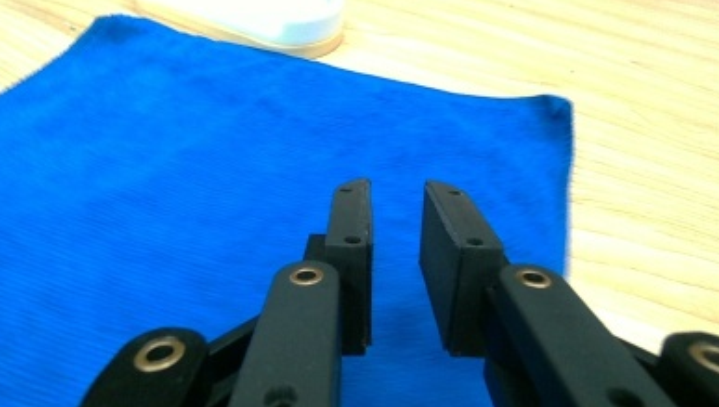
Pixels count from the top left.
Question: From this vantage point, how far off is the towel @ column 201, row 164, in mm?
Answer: ~196 mm

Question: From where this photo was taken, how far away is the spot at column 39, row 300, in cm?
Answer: ~14.9 cm

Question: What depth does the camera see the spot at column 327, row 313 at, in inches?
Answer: ~2.4 in

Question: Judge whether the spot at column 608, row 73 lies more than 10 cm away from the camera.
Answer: yes

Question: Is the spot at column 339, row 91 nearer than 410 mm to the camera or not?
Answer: yes

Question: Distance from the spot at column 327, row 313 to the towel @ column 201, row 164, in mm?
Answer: ~156 mm

